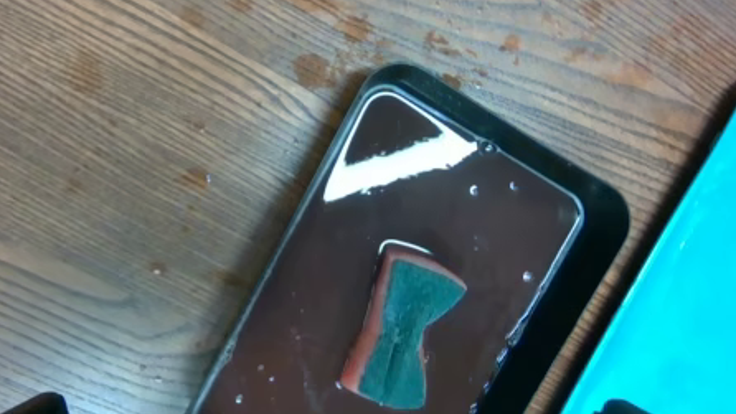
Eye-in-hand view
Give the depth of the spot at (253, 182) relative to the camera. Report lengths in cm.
It's 32.7 cm away.
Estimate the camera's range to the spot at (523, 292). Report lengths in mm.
The spot at (523, 292) sits about 368 mm away.
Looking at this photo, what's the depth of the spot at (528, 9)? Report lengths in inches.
About 13.9 in from the camera.
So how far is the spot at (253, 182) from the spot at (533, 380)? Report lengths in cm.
Roughly 21.7 cm in a straight line.
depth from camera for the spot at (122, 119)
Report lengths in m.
Roughly 0.309 m.
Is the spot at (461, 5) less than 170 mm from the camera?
No
